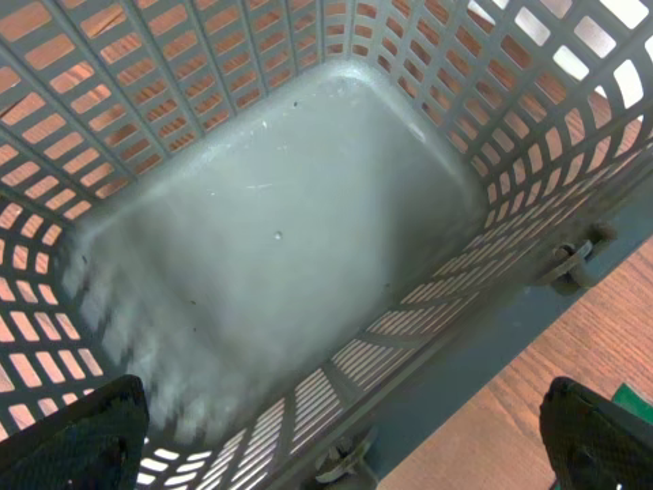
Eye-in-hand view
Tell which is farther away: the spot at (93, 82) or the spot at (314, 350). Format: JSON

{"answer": "spot at (314, 350)"}

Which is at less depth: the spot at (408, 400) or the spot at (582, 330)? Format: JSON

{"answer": "spot at (408, 400)"}

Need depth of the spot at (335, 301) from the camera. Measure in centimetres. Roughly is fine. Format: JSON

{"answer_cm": 38}

